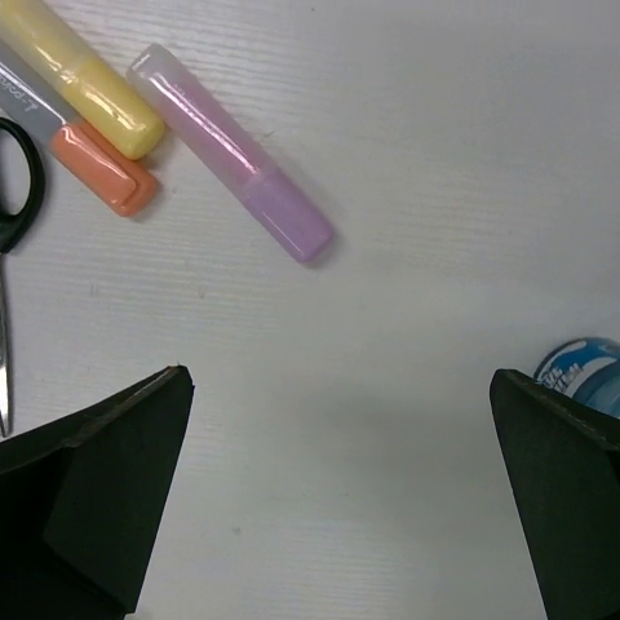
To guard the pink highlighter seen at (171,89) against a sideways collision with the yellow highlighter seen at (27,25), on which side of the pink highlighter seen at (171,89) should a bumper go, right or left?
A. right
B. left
B
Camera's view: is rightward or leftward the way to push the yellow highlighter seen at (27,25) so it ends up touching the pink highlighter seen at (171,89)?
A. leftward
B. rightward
B
